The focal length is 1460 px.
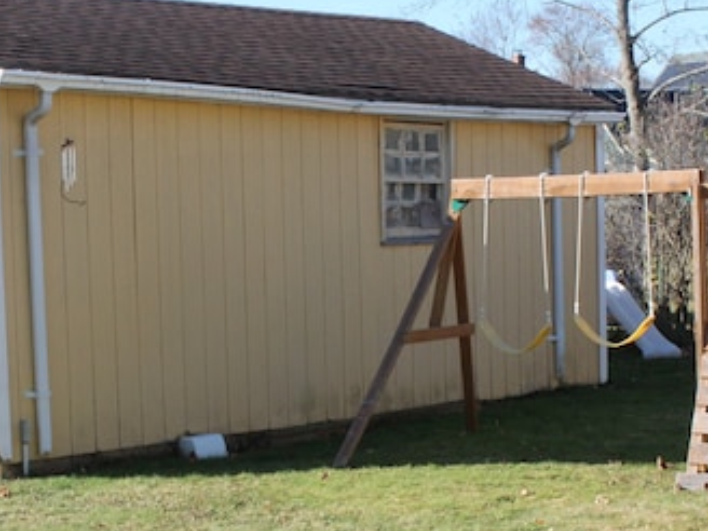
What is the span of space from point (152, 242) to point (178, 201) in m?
0.40

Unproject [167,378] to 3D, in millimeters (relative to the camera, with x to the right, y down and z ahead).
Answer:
(-1384, 839, 10767)

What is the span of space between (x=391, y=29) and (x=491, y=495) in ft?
25.0

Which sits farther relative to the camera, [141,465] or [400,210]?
[400,210]

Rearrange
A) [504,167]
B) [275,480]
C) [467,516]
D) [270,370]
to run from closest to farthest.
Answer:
[467,516], [275,480], [270,370], [504,167]

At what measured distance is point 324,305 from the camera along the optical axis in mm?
11961

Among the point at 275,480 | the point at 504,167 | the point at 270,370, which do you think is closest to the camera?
the point at 275,480

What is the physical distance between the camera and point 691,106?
26168mm

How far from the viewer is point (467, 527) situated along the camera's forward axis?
7863mm

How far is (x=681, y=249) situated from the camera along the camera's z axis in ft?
59.1

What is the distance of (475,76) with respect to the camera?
1425 cm

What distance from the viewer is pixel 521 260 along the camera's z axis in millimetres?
14029

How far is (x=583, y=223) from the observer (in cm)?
1453

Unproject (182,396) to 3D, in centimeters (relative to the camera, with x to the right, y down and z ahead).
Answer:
(-128, 98, 1087)

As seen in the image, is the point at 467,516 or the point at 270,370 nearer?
the point at 467,516

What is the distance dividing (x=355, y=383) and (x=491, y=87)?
11.3 ft

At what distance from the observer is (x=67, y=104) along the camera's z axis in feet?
33.0

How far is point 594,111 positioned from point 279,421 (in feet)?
16.0

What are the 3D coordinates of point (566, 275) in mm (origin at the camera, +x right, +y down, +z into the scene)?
(2091, 99, 14504)

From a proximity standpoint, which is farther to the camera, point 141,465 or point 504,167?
point 504,167

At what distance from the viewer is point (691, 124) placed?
24182 millimetres

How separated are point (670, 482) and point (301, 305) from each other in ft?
11.9

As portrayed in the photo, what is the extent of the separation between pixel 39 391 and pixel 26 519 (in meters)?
1.59
